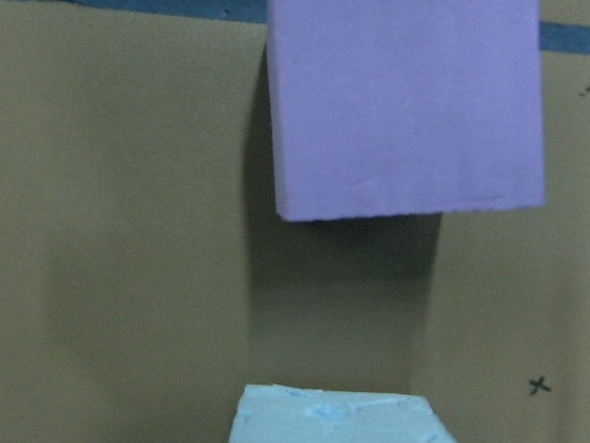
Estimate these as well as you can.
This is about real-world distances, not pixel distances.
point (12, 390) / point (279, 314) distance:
3.7 inches
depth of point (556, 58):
6.9 inches
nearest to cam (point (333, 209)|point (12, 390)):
Point (333, 209)
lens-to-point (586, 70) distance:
6.9 inches
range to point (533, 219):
7.0 inches
